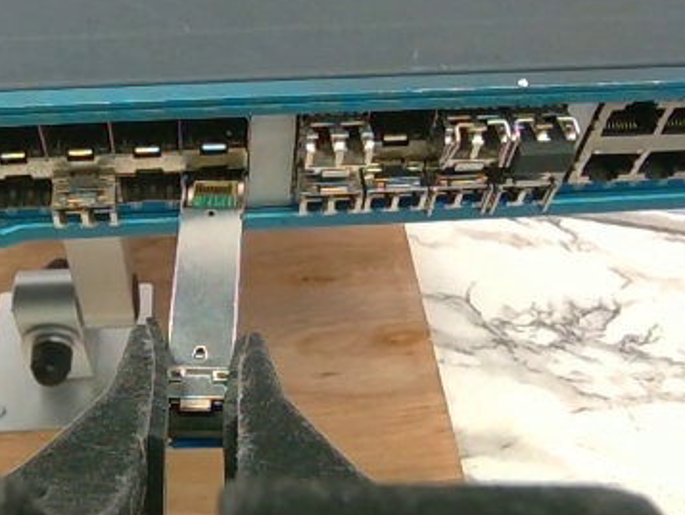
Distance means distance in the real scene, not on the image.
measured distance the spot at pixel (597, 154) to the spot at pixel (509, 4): 4.3 cm
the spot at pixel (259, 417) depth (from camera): 10.0 cm
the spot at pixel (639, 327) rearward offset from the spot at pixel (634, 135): 31.9 cm
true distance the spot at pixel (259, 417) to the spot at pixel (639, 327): 44.8 cm
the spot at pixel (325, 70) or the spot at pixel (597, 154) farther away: The spot at pixel (597, 154)
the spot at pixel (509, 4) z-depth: 17.5 cm
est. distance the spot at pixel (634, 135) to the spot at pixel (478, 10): 4.7 cm
